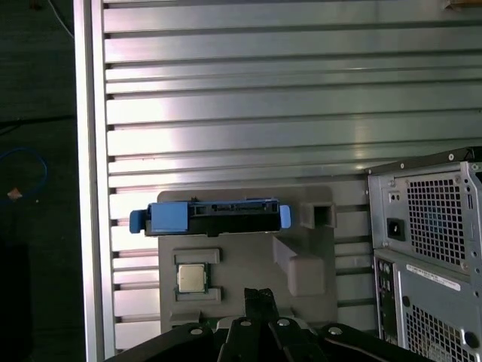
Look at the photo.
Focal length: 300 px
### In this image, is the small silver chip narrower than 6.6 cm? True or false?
true

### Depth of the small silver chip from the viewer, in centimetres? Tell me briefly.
Close to 34.8 cm.

